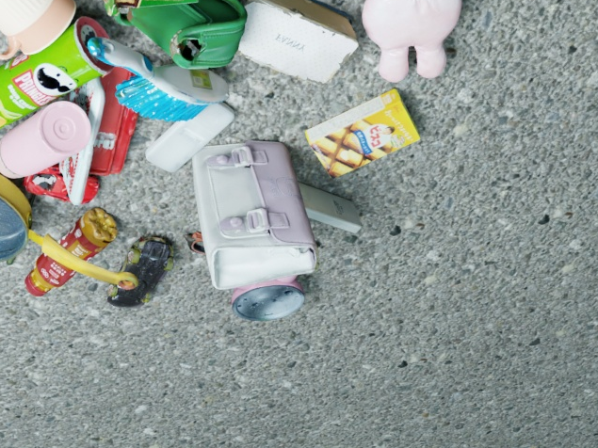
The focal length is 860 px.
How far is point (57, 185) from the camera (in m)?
1.18
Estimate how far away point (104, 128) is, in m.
1.06
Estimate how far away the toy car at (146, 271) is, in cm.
134.9
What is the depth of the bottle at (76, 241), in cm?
128.9
